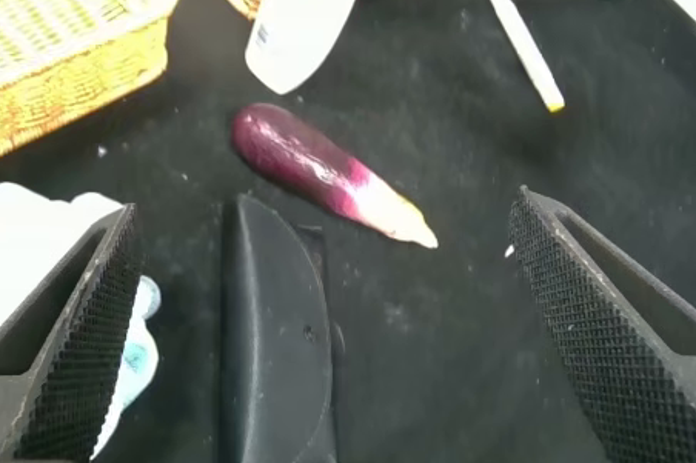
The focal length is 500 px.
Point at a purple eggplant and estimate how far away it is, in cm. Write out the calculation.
Position in the image: (290, 153)
Edges: (236, 119), (437, 245)
Span in pixels = √((437 − 236)² + (245 − 119)²) = 237 px
True span ≈ 17.5 cm
Distance from the camera = focal length × true span ÷ span in pixels = 500 × 17.5 ÷ 237 = 36.9 cm
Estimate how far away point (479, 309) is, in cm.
36.7
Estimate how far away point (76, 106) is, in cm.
32.8
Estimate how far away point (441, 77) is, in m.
0.453
